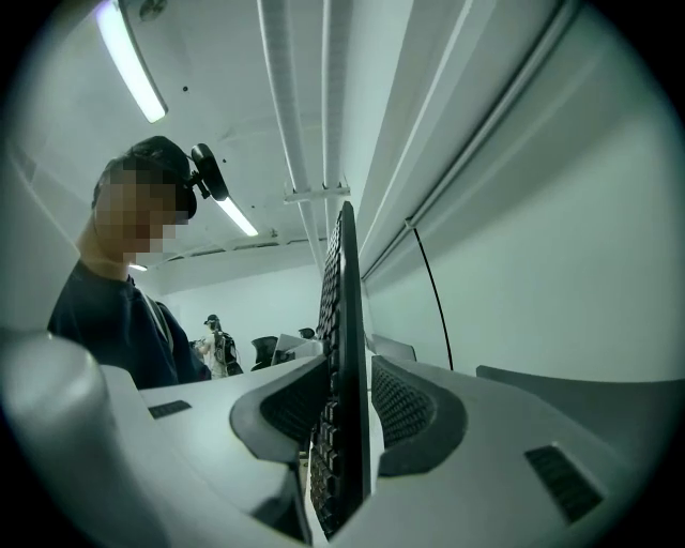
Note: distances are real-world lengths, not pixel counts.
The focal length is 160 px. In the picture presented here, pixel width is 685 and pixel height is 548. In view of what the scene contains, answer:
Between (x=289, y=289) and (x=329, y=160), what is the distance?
8.009 feet

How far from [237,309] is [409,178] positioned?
3.115 meters

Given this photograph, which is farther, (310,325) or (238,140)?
(310,325)

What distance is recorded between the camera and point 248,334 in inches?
97.36

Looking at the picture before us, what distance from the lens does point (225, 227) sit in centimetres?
231.7

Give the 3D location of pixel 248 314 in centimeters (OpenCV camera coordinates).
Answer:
(-165.5, 70.2, 259.4)

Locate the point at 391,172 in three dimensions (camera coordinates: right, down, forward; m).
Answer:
(0.277, -0.583, 0.827)

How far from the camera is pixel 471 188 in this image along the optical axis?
1.835ft

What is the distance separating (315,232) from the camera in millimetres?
1500

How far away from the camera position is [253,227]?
82.79 inches

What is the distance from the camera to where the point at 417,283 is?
1118mm

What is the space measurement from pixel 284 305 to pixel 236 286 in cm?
101.5

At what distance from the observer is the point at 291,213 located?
241.1cm

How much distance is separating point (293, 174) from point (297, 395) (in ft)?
3.302

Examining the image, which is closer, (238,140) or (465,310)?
(465,310)

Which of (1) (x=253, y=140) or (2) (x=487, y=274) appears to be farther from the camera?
(1) (x=253, y=140)

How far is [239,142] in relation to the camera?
3.997 ft

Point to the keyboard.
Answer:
[345,278]
